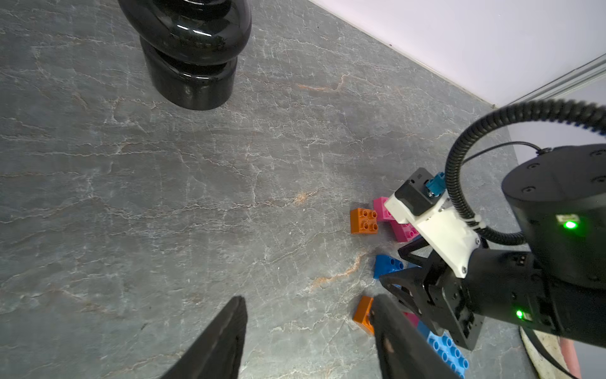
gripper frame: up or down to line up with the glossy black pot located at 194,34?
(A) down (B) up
B
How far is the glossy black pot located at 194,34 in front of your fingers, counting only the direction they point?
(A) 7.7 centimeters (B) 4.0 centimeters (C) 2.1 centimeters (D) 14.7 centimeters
D
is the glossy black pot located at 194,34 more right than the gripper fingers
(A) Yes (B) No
B
